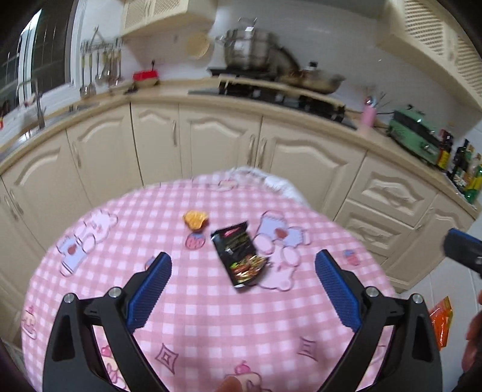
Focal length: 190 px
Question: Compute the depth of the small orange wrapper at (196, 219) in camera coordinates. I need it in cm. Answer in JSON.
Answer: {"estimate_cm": 26.3}

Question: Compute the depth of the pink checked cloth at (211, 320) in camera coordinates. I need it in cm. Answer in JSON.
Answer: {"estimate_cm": 16.5}

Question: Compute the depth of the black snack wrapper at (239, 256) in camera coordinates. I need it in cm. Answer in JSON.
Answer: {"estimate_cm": 21.9}

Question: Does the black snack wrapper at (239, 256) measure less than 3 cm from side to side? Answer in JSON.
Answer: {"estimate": false}

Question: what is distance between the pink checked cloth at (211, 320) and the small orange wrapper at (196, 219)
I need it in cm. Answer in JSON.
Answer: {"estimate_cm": 14.4}

